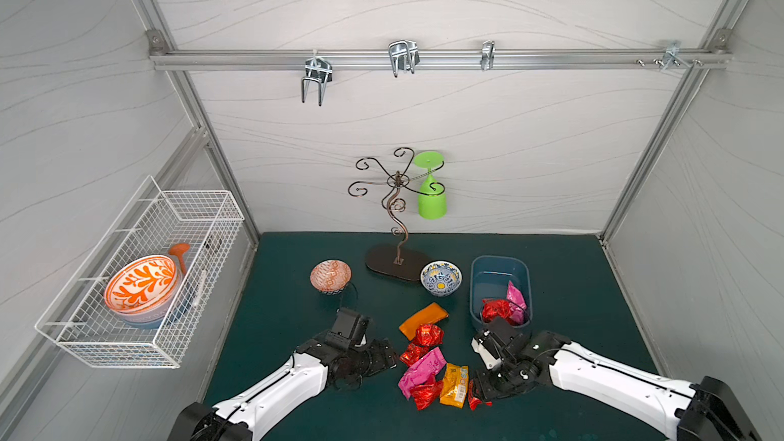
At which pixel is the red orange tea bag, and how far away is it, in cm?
(428, 334), 96.8 cm
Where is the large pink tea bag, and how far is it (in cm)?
(431, 364), 90.7 cm
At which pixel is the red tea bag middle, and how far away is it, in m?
(413, 351), 0.938 m
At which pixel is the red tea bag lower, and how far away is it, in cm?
(427, 393), 86.5 cm
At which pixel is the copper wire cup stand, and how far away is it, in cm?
(398, 263), 114.8 cm
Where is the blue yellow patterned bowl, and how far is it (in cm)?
(440, 277), 112.1 cm
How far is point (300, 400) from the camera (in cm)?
56.0
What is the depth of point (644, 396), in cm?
47.8
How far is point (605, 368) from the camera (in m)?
0.533
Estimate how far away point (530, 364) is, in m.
0.599
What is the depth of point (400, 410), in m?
0.879
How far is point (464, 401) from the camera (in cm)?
86.7
